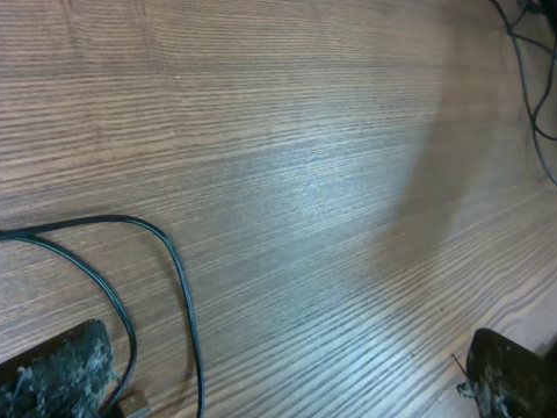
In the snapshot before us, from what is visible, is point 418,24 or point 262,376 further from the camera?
point 418,24

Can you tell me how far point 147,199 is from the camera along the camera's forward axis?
0.206 m

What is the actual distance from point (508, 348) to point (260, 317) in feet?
0.597

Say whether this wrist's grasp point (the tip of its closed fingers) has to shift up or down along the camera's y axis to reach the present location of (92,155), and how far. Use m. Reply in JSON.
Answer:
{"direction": "up", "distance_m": 0.061}

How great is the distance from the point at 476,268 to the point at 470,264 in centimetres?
1.5

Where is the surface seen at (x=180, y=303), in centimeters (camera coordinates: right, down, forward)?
(-5.5, 5.3, 21.5)

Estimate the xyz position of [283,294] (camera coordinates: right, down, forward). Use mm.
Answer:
(4, 58, 255)

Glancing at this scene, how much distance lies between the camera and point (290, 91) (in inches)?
10.38

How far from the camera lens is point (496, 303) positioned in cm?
42.5

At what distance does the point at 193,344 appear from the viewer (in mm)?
218

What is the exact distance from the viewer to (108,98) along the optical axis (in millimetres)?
197

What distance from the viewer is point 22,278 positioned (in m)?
0.174

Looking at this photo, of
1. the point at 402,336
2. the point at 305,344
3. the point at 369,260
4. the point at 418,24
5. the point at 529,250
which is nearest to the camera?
the point at 305,344

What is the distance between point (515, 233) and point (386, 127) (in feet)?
0.873

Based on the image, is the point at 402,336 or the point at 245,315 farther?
the point at 402,336

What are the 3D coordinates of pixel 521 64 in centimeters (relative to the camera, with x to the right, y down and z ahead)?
(32.3, -19.2, 48.3)

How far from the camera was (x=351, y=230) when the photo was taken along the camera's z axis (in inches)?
11.55

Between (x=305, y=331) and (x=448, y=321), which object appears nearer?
(x=305, y=331)

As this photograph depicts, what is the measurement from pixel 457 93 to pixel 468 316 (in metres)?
0.237

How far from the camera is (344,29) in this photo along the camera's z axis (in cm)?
29.6

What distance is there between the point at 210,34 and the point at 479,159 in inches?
12.86

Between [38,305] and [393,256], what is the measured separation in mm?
256

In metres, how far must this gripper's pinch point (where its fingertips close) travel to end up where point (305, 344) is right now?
0.181

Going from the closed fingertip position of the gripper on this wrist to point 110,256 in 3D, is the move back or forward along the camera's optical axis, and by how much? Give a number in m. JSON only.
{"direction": "forward", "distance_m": 0.100}

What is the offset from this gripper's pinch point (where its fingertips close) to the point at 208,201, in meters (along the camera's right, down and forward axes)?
(-0.045, -0.038, 0.131)

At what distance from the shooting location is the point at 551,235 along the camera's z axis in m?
0.526

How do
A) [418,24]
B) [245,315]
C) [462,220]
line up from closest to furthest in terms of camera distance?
1. [245,315]
2. [418,24]
3. [462,220]
